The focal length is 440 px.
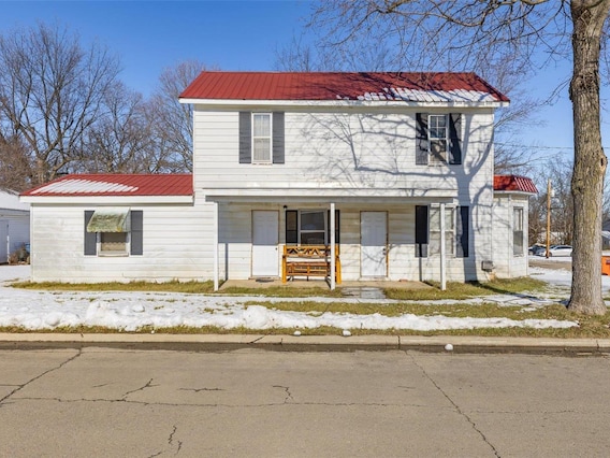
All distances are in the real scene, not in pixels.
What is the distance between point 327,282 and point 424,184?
13.9ft

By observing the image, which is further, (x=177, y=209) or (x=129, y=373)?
(x=177, y=209)

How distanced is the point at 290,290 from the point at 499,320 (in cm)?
542

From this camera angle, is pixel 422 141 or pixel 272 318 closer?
pixel 272 318

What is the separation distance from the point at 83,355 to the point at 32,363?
24.8 inches

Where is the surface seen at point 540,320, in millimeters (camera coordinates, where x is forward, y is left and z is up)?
(7797, -4147, -1615)

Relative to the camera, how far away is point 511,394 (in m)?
4.74

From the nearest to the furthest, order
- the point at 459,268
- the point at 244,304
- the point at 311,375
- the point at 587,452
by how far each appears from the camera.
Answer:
the point at 587,452
the point at 311,375
the point at 244,304
the point at 459,268

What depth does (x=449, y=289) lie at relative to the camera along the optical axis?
479 inches

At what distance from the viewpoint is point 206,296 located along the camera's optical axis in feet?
35.6

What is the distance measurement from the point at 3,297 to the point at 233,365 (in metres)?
7.27

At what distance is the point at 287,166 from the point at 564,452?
10949 millimetres

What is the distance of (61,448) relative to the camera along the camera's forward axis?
3.36 metres

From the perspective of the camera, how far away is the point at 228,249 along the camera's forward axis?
13.9 metres

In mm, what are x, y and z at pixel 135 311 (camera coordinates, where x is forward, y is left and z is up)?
(8189, 3169, -1538)

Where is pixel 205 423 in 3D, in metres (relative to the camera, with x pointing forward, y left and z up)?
(3.87, 0.88, -1.71)

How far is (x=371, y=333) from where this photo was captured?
7.09 m

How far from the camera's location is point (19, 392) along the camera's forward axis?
459 cm

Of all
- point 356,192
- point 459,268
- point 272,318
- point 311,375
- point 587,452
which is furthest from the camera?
point 459,268

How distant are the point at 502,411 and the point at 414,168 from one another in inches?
400

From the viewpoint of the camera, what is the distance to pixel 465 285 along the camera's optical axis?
13.0 metres

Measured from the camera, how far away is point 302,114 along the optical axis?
44.3 ft
